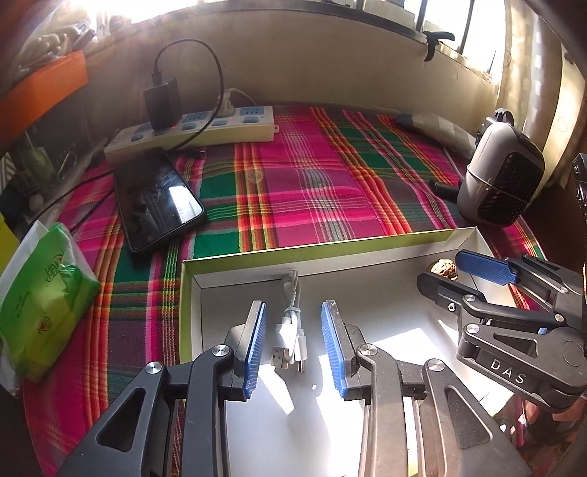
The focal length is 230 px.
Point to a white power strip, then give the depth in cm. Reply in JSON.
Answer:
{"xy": [206, 128], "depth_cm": 24.1}

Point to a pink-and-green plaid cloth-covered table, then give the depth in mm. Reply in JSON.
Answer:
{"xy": [316, 191], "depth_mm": 214}

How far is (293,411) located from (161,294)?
0.391 feet

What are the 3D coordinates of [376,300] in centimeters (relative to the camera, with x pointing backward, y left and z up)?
(-15.2, -6.0, -3.7)

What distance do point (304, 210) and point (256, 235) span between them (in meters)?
0.049

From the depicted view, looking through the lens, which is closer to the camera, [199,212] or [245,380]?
[245,380]

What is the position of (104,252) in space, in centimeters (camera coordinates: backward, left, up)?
(-15.6, 17.5, -0.3)

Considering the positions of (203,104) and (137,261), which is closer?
(137,261)

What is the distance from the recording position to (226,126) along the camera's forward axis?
0.244 m

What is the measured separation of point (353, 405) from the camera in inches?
4.35

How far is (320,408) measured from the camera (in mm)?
109

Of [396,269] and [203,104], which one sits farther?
[203,104]

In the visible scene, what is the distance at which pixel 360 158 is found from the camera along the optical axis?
10.40 inches

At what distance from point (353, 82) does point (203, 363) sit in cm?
48.1

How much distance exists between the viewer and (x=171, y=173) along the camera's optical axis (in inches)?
8.12

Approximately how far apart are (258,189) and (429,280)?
166 millimetres

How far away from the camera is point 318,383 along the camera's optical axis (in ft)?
0.387

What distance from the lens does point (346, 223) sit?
0.193 meters

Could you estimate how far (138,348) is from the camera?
11.8 cm
